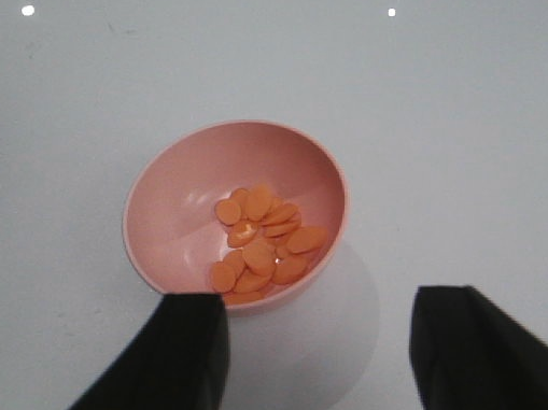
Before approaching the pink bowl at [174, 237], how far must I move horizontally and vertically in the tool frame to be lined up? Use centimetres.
Move 9.2 cm to the left and 8.5 cm down.
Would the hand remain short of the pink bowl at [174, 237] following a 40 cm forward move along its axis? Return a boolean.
False
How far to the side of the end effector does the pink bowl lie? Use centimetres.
For the pink bowl: 9.2 cm to the left.
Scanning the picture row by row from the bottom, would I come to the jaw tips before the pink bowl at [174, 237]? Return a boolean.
True.
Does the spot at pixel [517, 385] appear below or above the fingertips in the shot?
In the shot, the spot at pixel [517, 385] is below the fingertips.
